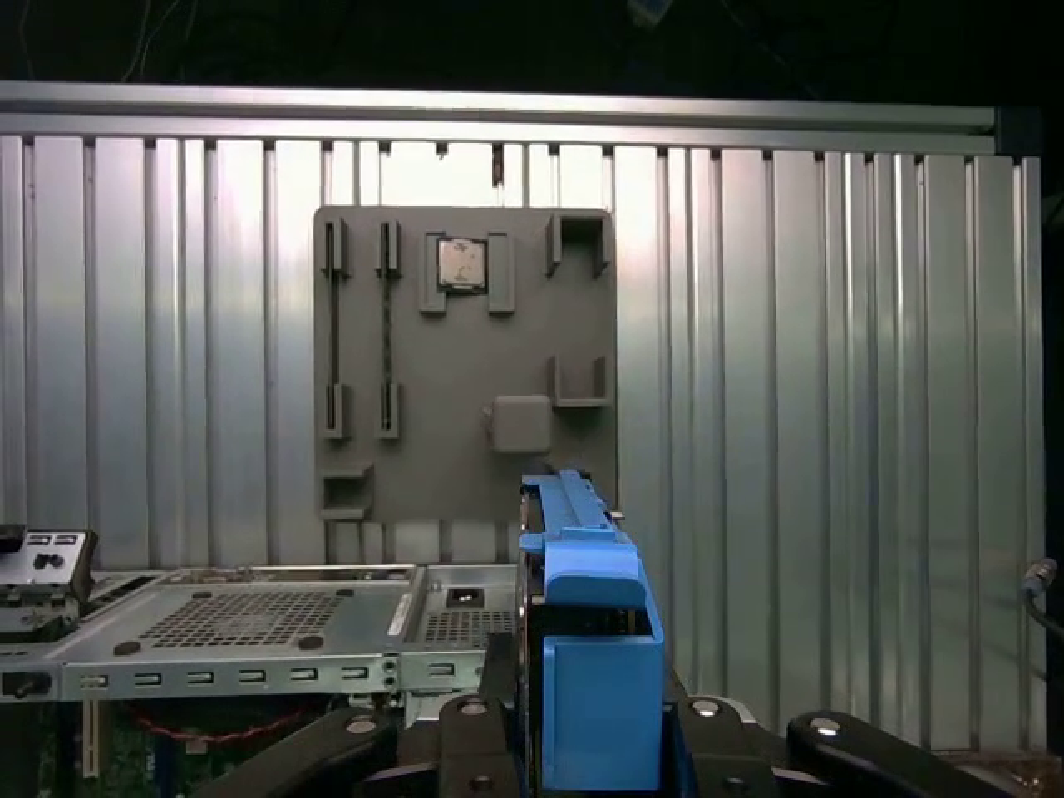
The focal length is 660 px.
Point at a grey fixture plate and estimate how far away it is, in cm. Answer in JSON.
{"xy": [467, 333], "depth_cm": 45.6}
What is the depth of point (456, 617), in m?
0.366
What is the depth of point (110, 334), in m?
0.448
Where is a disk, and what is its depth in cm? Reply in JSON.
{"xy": [586, 639], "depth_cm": 10.9}
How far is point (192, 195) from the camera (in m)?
0.451
